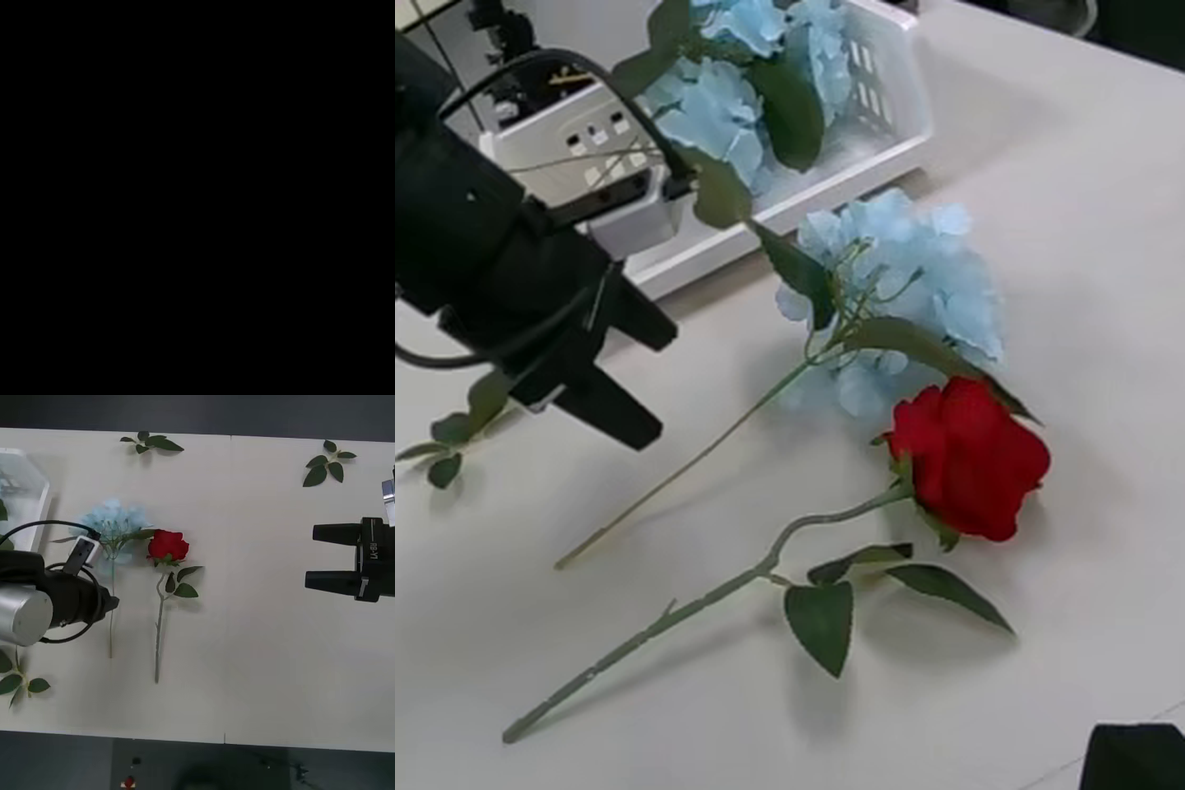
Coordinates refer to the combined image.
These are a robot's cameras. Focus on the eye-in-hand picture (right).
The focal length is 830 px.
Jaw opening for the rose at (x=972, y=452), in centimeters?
7.3 cm

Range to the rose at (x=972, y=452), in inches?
14.7 in

